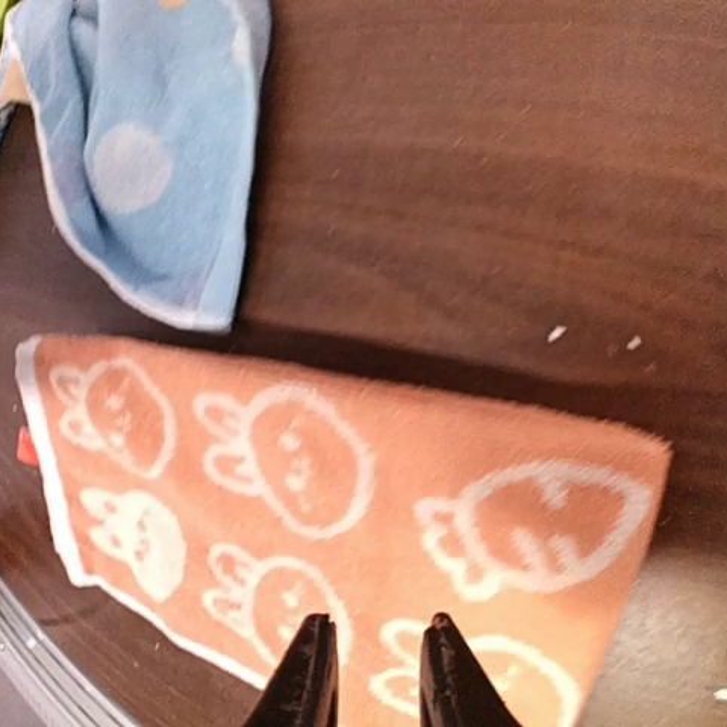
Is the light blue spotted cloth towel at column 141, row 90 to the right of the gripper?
No
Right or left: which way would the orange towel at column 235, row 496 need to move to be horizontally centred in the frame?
Right
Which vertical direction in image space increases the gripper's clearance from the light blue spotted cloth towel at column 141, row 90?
Down
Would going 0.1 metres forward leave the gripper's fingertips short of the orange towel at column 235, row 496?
No
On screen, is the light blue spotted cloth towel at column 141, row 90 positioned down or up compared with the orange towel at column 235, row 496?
Up
